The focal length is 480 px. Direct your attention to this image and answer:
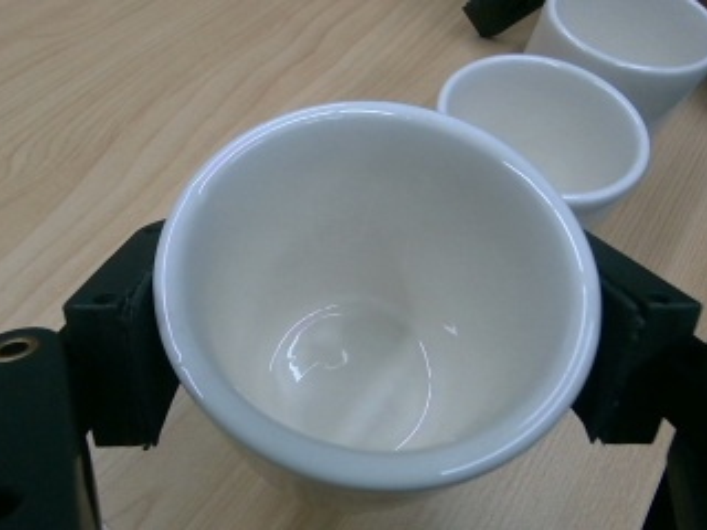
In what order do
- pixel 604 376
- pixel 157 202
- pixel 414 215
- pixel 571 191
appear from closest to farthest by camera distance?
pixel 604 376, pixel 414 215, pixel 571 191, pixel 157 202

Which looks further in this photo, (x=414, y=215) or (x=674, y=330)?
(x=414, y=215)

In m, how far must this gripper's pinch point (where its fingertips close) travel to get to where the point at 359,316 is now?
0.026

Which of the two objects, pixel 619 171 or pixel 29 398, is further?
pixel 619 171

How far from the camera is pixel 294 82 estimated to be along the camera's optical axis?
0.823 feet

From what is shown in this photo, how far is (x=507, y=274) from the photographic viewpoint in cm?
9.8

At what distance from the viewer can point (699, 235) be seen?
0.718 ft

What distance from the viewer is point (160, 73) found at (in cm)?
24.8

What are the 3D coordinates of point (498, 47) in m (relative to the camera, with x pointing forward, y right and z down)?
(0.281, 0.083, -0.126)

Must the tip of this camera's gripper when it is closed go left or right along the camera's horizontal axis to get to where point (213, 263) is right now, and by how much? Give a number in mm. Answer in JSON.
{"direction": "left", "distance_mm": 26}

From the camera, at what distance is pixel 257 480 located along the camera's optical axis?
15.1cm

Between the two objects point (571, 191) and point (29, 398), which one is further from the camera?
point (571, 191)

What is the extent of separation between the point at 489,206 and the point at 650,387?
1.66 inches

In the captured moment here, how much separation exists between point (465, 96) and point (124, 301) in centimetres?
12.7

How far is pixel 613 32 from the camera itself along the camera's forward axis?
0.655 ft

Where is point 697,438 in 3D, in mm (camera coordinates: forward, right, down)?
(73, 50, 26)

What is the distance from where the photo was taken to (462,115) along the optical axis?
160mm

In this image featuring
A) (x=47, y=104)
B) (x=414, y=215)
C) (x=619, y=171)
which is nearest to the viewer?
(x=414, y=215)

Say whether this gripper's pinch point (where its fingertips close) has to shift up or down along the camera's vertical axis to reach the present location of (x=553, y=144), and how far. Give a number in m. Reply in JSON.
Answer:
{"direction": "up", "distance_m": 0.037}

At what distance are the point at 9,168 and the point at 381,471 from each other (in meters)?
0.226

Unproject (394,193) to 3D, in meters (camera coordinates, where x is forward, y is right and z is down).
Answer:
(0.105, 0.009, -0.016)

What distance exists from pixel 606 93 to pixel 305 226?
111 mm

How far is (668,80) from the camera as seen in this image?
6.62 inches

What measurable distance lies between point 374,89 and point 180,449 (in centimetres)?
19.5

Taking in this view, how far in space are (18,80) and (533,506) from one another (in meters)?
0.300

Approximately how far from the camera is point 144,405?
0.077 meters

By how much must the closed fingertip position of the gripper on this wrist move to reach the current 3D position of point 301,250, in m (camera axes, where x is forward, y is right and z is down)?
(0.004, -0.011, 0.001)
